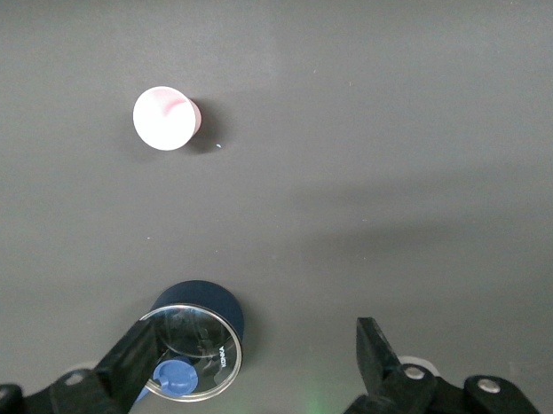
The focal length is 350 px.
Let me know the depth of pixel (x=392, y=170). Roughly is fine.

52 centimetres.

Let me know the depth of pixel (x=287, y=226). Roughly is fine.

54 centimetres.

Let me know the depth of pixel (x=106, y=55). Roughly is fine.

47 centimetres.

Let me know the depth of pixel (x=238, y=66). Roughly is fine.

48 centimetres.

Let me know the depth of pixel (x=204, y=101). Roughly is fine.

49 centimetres.

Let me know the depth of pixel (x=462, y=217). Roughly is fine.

54 centimetres.

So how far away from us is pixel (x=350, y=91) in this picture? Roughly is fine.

49 centimetres.

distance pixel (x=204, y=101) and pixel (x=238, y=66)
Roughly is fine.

7 centimetres.

